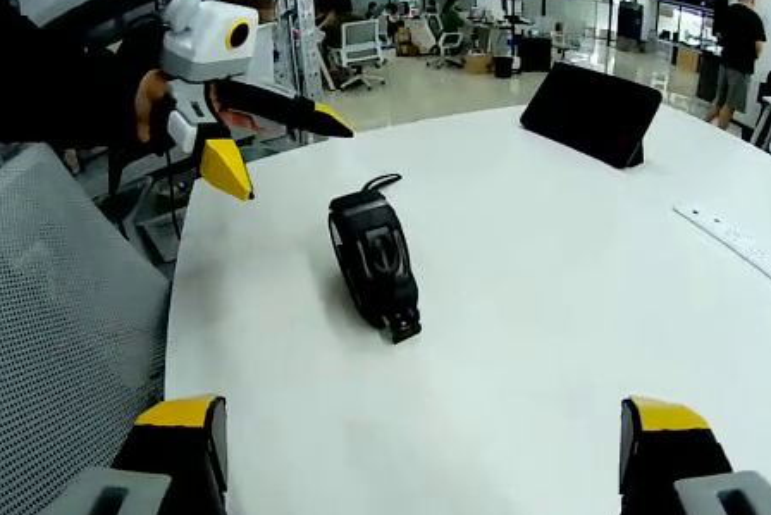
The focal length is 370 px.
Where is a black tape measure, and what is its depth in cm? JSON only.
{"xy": [365, 229], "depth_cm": 24.6}
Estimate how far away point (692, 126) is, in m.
0.693
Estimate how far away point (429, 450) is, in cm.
18.9
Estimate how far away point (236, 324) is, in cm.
27.8
